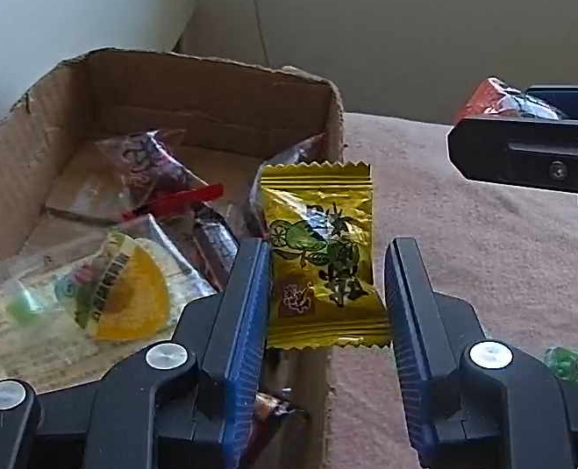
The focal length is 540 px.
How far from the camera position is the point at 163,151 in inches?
10.73

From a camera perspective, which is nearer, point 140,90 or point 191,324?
point 191,324

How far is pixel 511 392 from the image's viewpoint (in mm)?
74

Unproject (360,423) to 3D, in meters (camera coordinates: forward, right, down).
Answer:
(0.226, 0.030, 0.084)

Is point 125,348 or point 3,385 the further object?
point 125,348

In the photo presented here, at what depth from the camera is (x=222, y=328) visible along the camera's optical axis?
3.71 inches

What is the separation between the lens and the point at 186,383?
3.29 inches

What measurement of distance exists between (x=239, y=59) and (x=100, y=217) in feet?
1.85

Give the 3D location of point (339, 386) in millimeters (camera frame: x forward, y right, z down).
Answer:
(239, 22, 70)

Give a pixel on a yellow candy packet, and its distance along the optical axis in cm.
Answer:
(319, 252), 12.3 cm

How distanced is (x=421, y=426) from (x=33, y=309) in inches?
6.73

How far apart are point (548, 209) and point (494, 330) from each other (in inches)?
4.38

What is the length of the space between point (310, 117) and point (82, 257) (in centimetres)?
16.0

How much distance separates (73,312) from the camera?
0.642 ft

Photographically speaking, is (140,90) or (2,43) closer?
(2,43)

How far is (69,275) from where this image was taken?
197mm

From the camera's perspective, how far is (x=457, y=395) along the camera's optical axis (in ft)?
0.26

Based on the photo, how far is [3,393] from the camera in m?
0.08
